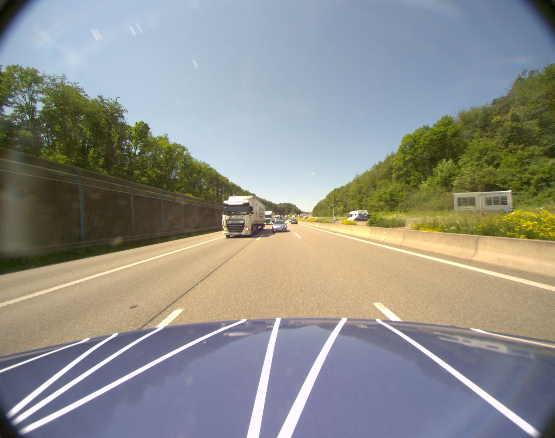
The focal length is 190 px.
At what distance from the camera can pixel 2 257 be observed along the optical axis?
23.5 ft

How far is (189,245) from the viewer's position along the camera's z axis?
46.5 feet

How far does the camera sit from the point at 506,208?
14927 mm

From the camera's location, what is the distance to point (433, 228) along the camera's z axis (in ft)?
28.8

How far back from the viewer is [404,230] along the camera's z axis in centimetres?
1148

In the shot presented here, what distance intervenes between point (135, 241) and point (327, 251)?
43.1ft

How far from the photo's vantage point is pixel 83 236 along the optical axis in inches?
455

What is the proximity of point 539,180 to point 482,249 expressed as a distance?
35.0 metres

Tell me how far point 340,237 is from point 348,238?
0.65 metres

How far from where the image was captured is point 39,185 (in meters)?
9.53

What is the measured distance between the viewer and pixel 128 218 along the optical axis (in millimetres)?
14973

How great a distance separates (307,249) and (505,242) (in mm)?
6866

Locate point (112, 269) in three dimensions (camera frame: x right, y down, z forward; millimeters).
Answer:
(-6264, 1815, 7363)

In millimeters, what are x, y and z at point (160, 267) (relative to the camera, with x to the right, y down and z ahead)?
(-4469, 1754, 7405)

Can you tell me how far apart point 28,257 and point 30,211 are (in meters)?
2.75

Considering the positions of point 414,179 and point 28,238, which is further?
point 414,179

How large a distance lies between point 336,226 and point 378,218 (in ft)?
25.0

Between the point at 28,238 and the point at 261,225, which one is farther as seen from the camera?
the point at 261,225

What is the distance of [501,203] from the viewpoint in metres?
15.2

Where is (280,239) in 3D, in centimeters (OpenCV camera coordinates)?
(18, 150, 1633)

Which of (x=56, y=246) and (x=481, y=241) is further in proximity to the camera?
(x=56, y=246)

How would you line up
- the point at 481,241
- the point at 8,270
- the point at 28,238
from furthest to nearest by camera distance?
the point at 28,238, the point at 8,270, the point at 481,241

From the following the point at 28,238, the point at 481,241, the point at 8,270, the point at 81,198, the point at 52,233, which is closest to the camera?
the point at 481,241
